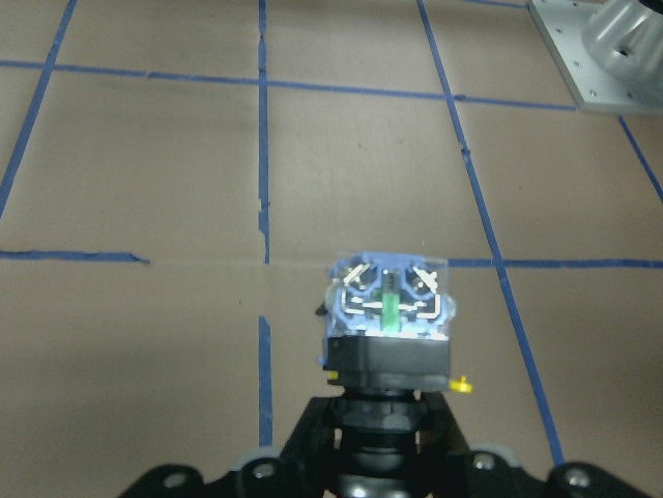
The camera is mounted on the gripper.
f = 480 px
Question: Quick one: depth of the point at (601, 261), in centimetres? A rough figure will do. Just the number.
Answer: 52

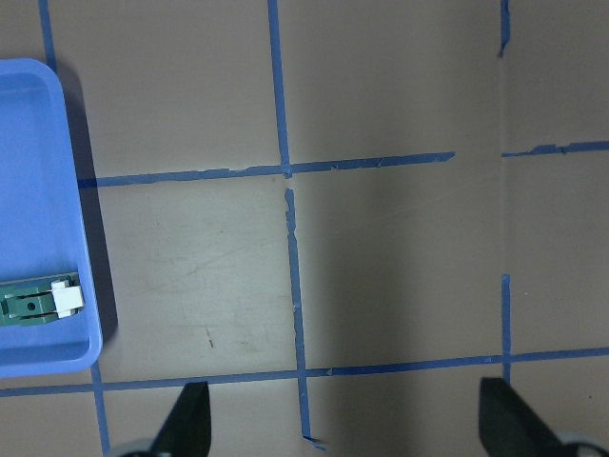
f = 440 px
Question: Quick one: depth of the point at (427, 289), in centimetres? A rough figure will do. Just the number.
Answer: 51

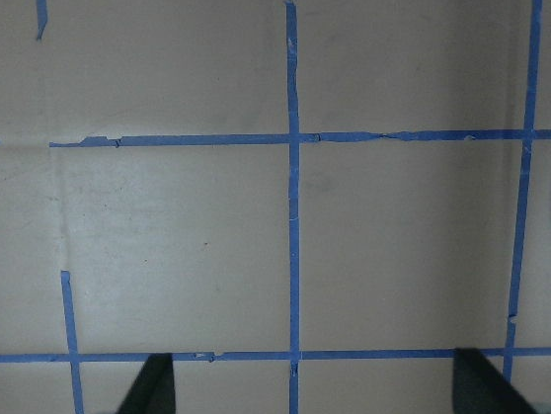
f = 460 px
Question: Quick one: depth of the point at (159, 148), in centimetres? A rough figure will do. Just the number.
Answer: 47

